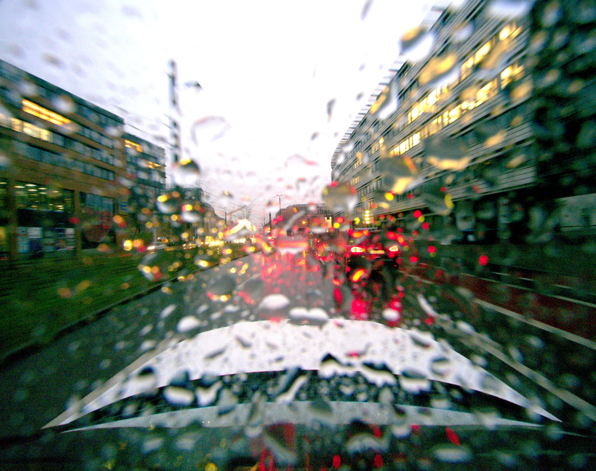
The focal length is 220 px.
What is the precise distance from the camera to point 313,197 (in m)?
78.8

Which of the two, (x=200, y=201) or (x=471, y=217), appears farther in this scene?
(x=471, y=217)

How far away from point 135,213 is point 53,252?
2085 cm

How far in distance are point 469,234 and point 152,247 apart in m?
37.5

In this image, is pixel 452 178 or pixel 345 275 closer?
pixel 345 275

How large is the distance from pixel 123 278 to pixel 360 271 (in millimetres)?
9532

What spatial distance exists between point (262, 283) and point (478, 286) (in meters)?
6.35

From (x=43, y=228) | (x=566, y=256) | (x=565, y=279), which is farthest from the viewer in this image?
(x=43, y=228)

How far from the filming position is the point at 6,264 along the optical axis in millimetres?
14039

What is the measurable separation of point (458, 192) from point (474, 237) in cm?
483

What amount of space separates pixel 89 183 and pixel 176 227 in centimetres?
4344

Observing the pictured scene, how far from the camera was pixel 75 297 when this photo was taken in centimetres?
586

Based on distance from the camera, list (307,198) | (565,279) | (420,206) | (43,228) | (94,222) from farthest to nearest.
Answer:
1. (307,198)
2. (94,222)
3. (43,228)
4. (420,206)
5. (565,279)

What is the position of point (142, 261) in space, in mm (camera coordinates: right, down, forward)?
(-13757, 2290, 19188)

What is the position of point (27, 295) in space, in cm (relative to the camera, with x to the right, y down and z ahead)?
(-845, 187, 687)

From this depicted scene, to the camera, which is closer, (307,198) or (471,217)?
(471,217)

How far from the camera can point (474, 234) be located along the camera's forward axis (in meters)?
20.1

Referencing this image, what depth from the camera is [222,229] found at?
58.0m

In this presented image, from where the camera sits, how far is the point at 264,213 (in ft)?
119

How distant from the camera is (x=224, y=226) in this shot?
58173 mm

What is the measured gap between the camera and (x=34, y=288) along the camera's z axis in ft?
28.1

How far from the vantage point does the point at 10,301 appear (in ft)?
19.8

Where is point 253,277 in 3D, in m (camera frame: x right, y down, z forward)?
(-1.83, 1.61, 8.38)
